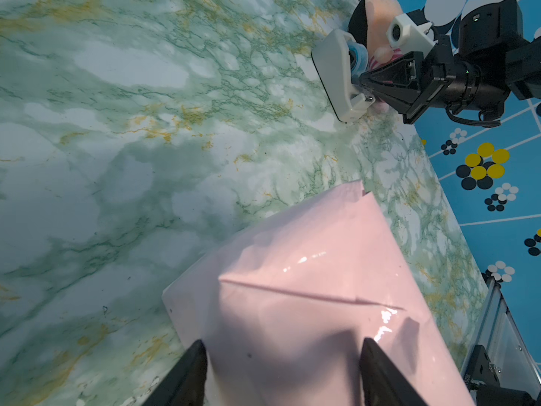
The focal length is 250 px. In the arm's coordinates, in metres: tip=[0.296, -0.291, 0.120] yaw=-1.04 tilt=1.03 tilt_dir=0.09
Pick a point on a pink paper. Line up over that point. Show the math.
Pink paper: pixel (307, 285)
Going straight down, the gripper lands at: (279, 353)
Error right in the picture ≈ -0.003 m
Error up in the picture ≈ 0.020 m
Picture right, in the arm's axes = (cos(yaw), sin(yaw)) = (cos(-1.04), sin(-1.04)) = (0.506, -0.862)
Picture up, in the arm's axes = (-sin(yaw), cos(yaw)) = (0.862, 0.506)
Move = error right × picture right + error up × picture up = -0.003 × (0.506, -0.862) + 0.020 × (0.862, 0.506) = (0.016, 0.013) m
Goal = tip + move = (0.296, -0.291) + (0.016, 0.013) = (0.312, -0.278) m
Distance to move = √(0.016² + 0.013²) = 0.021 m
Already lined up (within 0.02 m)? 0.021 ≥ 0.02, so no
